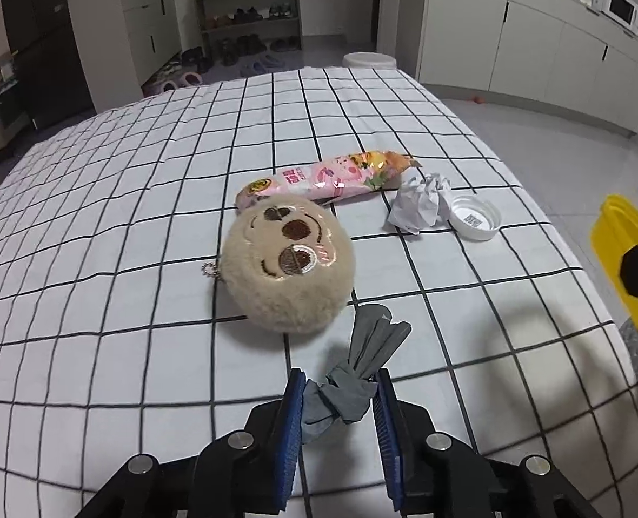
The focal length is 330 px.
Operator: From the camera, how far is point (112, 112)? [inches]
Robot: Roughly 16.8 in from the viewpoint.
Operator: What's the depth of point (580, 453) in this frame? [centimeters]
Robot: It's about 10.4 cm away.
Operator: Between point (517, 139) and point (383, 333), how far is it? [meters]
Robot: I get 1.533 m.
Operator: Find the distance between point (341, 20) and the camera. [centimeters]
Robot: It's about 233.5 cm away.
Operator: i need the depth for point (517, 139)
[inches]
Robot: I'd estimate 49.1 in.
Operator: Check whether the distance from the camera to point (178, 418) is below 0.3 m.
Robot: yes
